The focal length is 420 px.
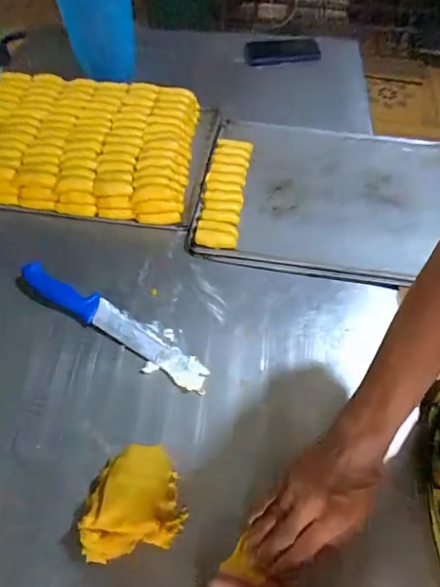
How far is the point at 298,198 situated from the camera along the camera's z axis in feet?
2.362

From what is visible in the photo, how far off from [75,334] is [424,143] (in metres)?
0.704

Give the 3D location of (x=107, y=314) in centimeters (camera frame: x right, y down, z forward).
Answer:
(-15.9, 3.0, 58.5)

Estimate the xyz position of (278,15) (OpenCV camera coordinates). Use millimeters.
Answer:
(304, -1453, 2177)

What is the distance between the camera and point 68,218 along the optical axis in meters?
0.698

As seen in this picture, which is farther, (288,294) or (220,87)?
(220,87)

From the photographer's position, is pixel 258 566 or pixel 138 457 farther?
pixel 138 457

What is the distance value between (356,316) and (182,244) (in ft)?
0.928

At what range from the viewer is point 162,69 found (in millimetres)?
1142

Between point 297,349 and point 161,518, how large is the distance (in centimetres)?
27.4

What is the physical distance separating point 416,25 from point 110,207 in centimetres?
215.3

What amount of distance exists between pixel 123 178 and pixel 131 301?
21.7cm

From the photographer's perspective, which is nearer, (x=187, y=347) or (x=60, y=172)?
(x=187, y=347)

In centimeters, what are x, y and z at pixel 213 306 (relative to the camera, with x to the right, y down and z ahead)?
(-0.9, 1.9, 60.7)

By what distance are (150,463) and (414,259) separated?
1.564ft

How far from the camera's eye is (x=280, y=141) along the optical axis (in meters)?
0.764

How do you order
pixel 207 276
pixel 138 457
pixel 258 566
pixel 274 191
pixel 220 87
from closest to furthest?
pixel 258 566
pixel 138 457
pixel 207 276
pixel 274 191
pixel 220 87

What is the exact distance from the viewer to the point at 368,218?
0.695 metres

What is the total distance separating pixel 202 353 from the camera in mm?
572

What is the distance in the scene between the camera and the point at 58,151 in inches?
28.04

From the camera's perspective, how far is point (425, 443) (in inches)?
19.52

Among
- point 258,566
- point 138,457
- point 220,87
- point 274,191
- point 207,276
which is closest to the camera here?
point 258,566

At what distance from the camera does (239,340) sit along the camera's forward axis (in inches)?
23.02
